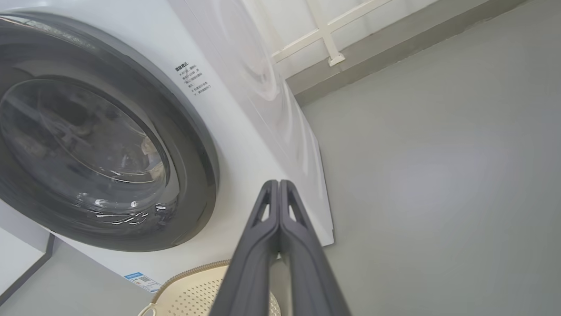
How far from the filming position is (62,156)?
0.482m

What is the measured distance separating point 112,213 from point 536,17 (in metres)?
1.311

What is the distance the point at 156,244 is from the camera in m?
0.502

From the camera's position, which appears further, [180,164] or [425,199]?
[425,199]

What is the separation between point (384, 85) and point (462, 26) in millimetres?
369

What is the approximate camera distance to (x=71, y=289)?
99.7 centimetres

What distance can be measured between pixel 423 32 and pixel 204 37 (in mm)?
944

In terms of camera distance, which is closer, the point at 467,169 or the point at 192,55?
the point at 192,55

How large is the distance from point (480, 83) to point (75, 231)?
1043 millimetres

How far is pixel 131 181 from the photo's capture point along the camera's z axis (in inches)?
21.51

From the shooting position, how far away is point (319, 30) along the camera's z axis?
994 millimetres

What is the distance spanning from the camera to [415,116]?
73.8 cm

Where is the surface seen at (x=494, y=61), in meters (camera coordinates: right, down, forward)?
(0.619, -0.280, 0.736)

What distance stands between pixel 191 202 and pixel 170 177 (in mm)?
53

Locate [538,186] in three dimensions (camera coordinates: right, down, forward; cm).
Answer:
(44.9, 4.9, 45.0)

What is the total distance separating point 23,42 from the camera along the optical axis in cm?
27.7

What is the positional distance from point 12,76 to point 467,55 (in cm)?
112.3

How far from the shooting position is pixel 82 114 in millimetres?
439

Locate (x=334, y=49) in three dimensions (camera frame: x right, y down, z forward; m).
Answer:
(0.220, -0.442, 1.041)

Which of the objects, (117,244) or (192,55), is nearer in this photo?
(192,55)

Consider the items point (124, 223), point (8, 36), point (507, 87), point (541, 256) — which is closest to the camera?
point (8, 36)

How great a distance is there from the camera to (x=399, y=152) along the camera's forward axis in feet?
2.205

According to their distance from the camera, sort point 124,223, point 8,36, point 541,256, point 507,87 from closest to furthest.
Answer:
point 8,36, point 541,256, point 124,223, point 507,87
